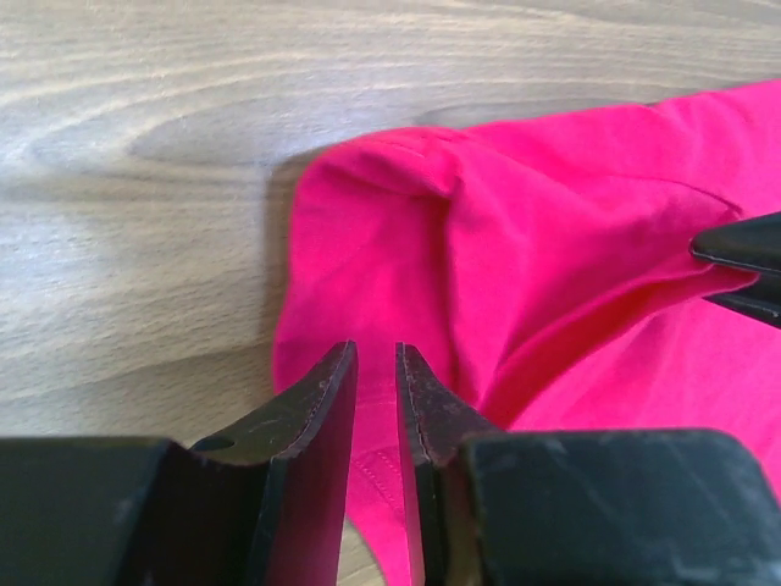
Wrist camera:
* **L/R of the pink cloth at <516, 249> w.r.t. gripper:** right
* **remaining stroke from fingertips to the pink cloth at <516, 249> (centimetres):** 3
